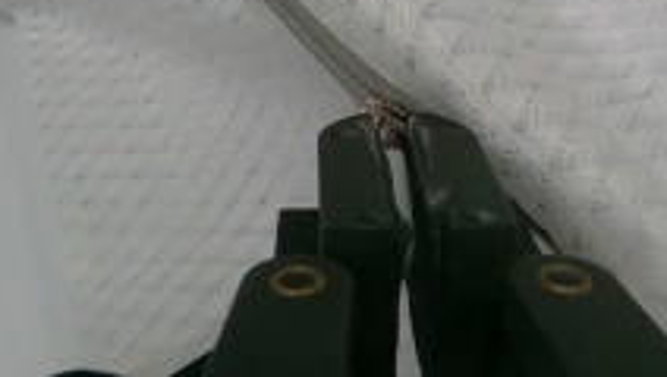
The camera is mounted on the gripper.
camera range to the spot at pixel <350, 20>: 10.6 cm.
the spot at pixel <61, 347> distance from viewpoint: 14.5 cm.
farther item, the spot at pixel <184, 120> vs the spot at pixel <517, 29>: The spot at pixel <184, 120>.
